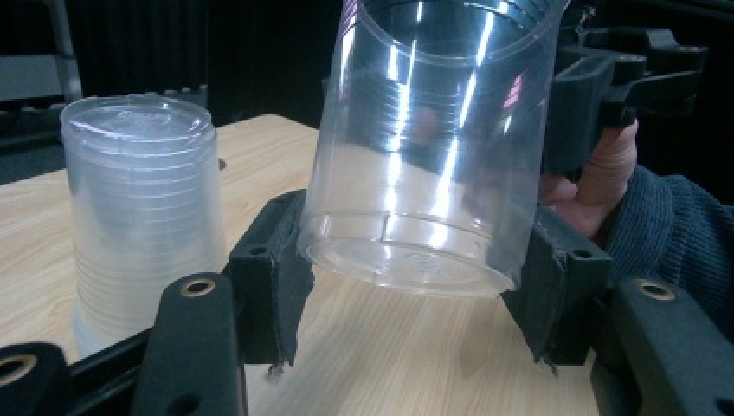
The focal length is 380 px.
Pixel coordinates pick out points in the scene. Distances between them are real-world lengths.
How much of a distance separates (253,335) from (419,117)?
0.181 feet

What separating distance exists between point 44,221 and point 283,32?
3.926 ft

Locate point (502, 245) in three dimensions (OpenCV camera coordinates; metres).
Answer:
(0.027, 0.007, 0.074)

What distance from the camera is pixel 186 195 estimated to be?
140mm

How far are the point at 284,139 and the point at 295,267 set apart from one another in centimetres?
57.4

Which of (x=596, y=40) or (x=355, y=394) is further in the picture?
(x=355, y=394)

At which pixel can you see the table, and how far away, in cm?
(390,371), 28.2 cm

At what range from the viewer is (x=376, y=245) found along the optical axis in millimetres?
73

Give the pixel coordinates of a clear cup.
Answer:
(423,156)

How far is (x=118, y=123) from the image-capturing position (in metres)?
0.13

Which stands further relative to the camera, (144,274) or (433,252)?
(144,274)

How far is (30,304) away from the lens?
0.880 feet

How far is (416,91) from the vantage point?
0.238ft

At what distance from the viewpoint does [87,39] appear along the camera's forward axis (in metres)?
1.84

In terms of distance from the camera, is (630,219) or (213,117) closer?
(630,219)

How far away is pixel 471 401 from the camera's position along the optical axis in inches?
10.82

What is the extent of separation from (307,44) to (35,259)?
3.921 ft

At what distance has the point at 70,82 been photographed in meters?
1.41

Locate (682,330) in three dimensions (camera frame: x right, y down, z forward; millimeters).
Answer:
(49, 19, 58)
